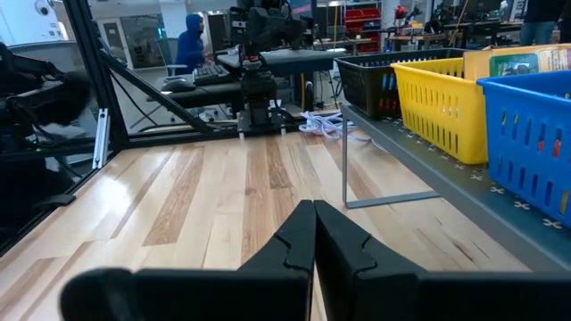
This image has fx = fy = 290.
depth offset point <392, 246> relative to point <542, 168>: 8.5 in
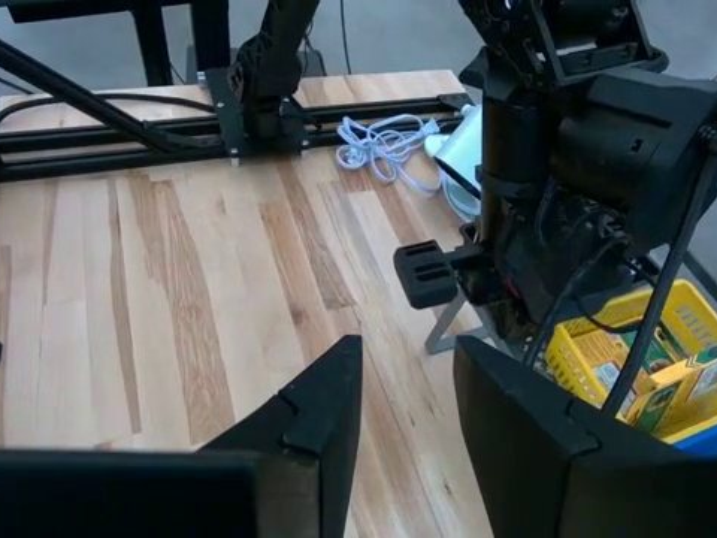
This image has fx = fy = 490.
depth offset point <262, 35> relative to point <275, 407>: 20.0 in
